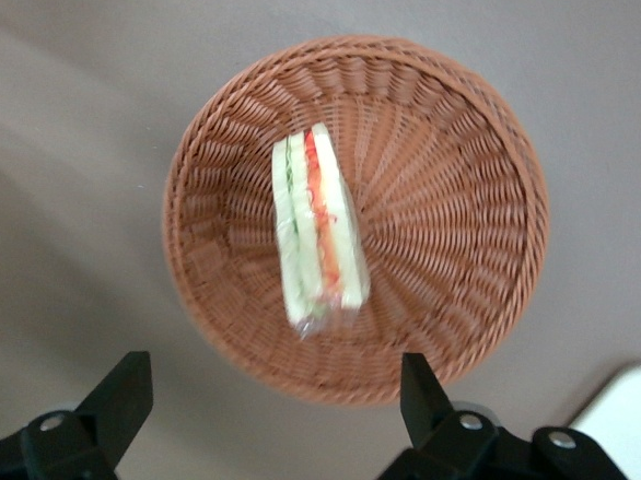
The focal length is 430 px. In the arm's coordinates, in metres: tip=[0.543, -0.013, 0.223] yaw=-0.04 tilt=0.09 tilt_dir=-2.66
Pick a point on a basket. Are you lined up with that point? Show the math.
Basket: at (441, 167)
Going straight down, the gripper lands at: (304, 270)
Offset right in the picture ≈ 0.104 m
Offset up in the picture ≈ 0.056 m
Picture right, in the arm's axes = (cos(yaw), sin(yaw)) = (cos(-0.04), sin(-0.04)) = (0.999, -0.040)
Picture up, in the arm's axes = (-sin(yaw), cos(yaw)) = (0.040, 0.999)
Move = offset right × picture right + offset up × picture up = 0.104 × (0.999, -0.040) + 0.056 × (0.040, 0.999) = (0.106, 0.052) m
Target = tip + move = (0.543, -0.013) + (0.106, 0.052) = (0.649, 0.039) m
Length of the move = √(0.106² + 0.052²) = 0.118 m
Lined up (within 0.02 m)? 0.118 ≥ 0.02, so no
